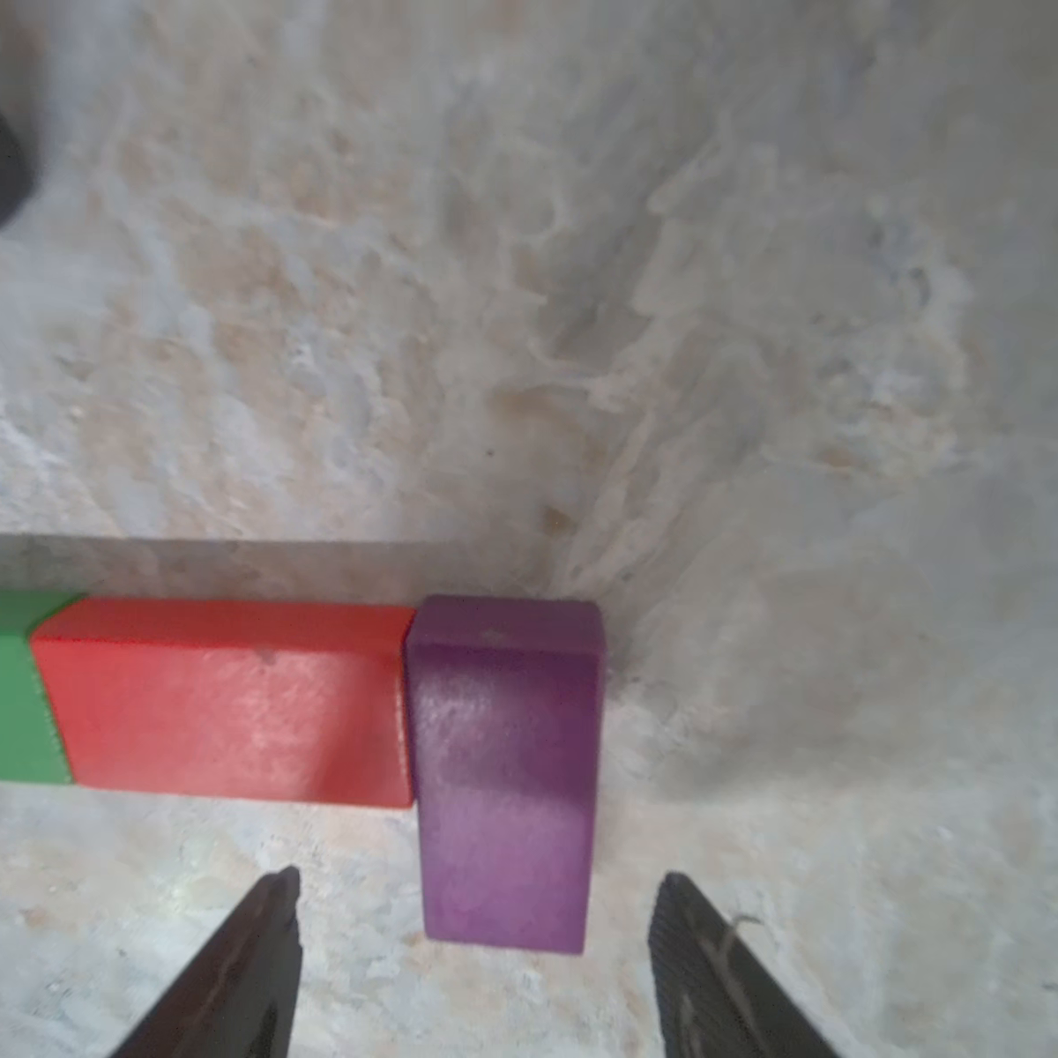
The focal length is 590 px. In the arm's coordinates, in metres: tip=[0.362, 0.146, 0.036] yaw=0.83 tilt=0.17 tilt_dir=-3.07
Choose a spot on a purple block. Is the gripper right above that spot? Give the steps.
Purple block: pixel (502, 771)
Where the gripper would land: (481, 862)
Gap right in the image ≈ 0.003 m
Gap up in the image ≈ 0.018 m
Image right, in the arm's axes = (cos(yaw), sin(yaw)) = (cos(0.83), sin(0.83)) = (0.675, 0.738)
Image up, in the arm's axes = (-sin(yaw), cos(yaw)) = (-0.738, 0.675)
Move = gap right × image right + gap up × image up = 0.003 × (0.675, 0.738) + 0.018 × (-0.738, 0.675) = (-0.011, 0.014) m
Target = tip + move = (0.362, 0.146) + (-0.011, 0.014) = (0.351, 0.160) m
Length of the move = √((-0.011)² + 0.014²) = 0.018 m
Lined up (within 0.02 m)? 0.018 < 0.02, so yes
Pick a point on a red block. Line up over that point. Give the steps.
Red block: pixel (227, 707)
Where the gripper would land: (481, 862)
Gap right in the image ≈ -0.042 m
Gap up in the image ≈ 0.025 m
Image right, in the arm's axes = (cos(yaw), sin(yaw)) = (cos(0.83), sin(0.83)) = (0.675, 0.738)
Image up, in the arm's axes = (-sin(yaw), cos(yaw)) = (-0.738, 0.675)
Move = gap right × image right + gap up × image up = -0.042 × (0.675, 0.738) + 0.025 × (-0.738, 0.675) = (-0.047, -0.014) m
Target = tip + move = (0.362, 0.146) + (-0.047, -0.014) = (0.315, 0.132) m
Length of the move = √((-0.047)² + (-0.014)²) = 0.049 m
Lined up before the move (within 0.02 m)? 0.049 ≥ 0.02, so no
